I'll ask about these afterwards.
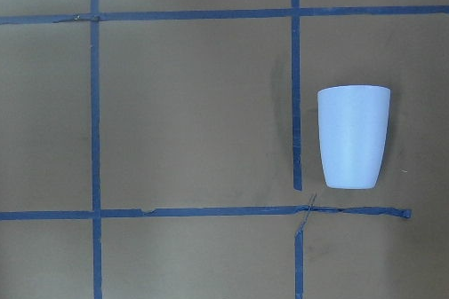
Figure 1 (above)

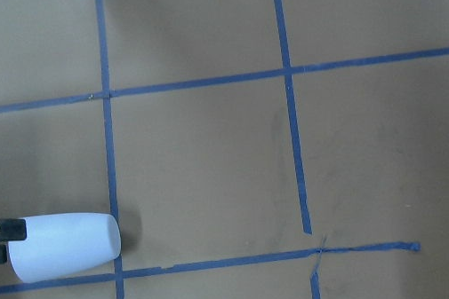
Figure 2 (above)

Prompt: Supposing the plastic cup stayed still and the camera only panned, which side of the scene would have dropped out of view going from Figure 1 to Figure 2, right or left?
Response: left

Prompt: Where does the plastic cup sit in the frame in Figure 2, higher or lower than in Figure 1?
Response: lower

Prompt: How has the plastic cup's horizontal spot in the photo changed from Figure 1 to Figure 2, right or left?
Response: left

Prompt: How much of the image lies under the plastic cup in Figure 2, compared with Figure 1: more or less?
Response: less

